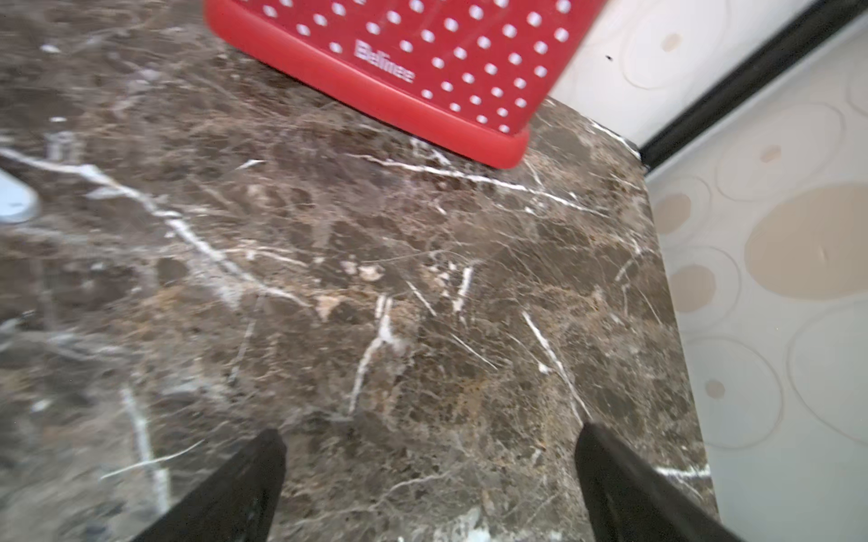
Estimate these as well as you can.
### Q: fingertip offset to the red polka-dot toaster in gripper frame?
1.0 cm right, 11.1 cm up and 19.6 cm forward.

